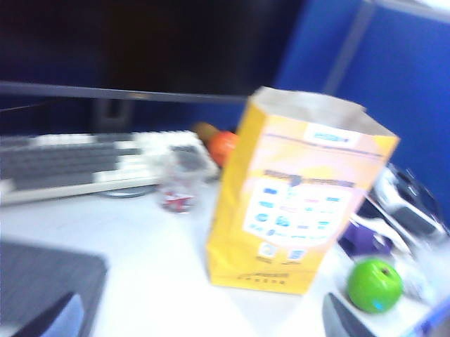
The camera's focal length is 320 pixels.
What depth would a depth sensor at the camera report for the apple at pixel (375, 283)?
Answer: 46.9 centimeters.
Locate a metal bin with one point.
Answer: No metal bin in view.
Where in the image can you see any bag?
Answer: (299, 203)
